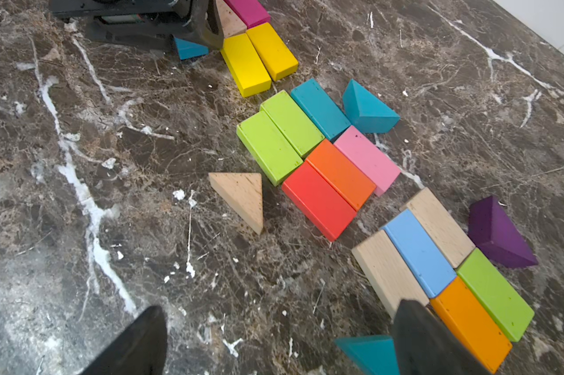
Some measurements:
Measured from the fingertips in the gripper frame, the teal wedge lies 5.5 cm to the right, 11.3 cm down and 5.1 cm forward.
The TCP must translate sideways to align with the orange brick, by 14.0 cm to the right.
The orange brick lies ahead of the gripper tips, along the gripper axis, by 8.4 cm.
In the gripper frame, the vertical correction needed to align with the orange brick is 12.3 cm down.
